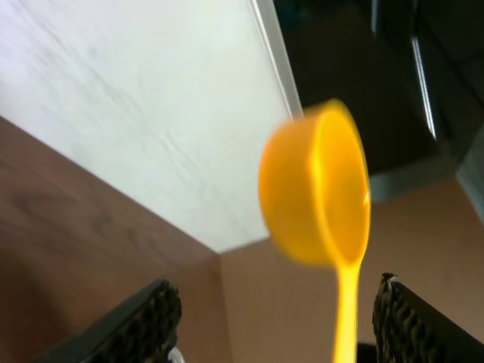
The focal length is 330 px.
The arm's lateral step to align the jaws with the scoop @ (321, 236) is 0.6 inches to the right.
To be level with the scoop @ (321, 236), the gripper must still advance 1.0 inches.
